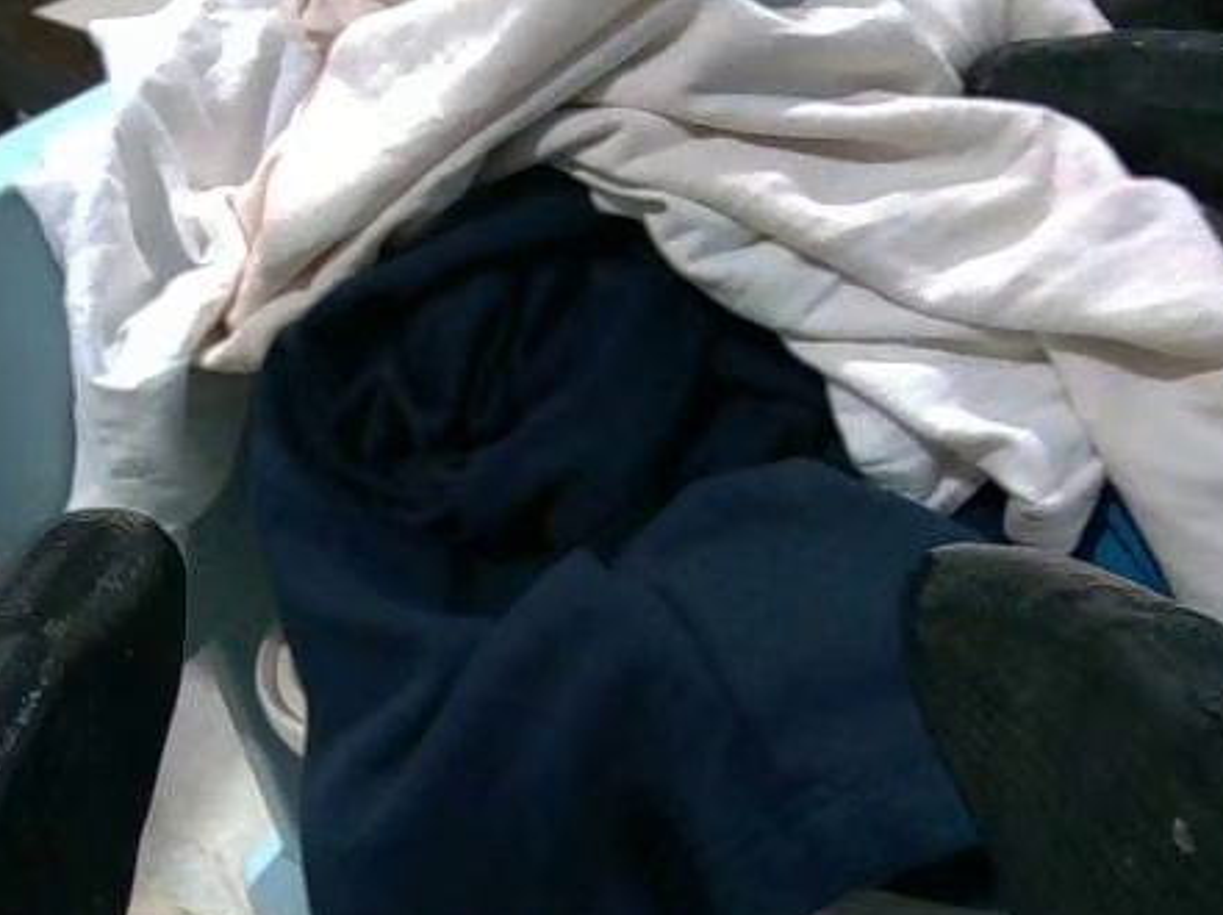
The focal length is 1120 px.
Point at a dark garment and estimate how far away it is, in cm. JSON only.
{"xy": [592, 575], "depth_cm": 20.9}
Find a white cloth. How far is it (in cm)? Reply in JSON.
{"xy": [727, 29], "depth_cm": 20.8}
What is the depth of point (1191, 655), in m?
0.071
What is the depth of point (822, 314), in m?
0.212
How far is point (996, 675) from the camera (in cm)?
8.7
